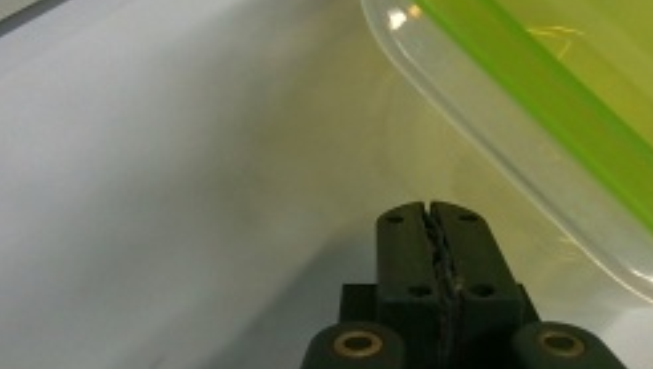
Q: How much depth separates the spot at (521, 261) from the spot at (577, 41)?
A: 4.4cm
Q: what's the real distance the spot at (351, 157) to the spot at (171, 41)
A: 4.7cm
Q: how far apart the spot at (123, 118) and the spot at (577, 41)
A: 11.0cm
